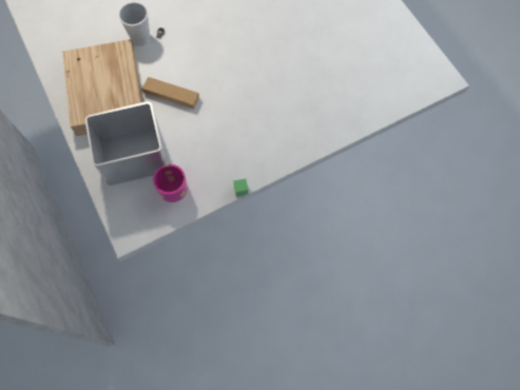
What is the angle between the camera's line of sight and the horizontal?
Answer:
70°
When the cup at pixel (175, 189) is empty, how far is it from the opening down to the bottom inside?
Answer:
5.5 cm
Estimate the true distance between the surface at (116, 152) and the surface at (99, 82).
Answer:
17.0 cm
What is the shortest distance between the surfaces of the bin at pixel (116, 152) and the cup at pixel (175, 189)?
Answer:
0.9 cm
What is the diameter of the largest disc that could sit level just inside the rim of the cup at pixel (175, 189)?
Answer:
6.1 cm
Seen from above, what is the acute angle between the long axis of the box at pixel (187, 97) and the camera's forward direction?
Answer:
75°
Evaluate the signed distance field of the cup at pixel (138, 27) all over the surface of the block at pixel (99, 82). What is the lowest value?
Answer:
1.1 cm
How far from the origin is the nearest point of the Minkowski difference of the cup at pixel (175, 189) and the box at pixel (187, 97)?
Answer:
17.1 cm
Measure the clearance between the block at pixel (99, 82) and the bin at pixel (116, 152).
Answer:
1.7 cm
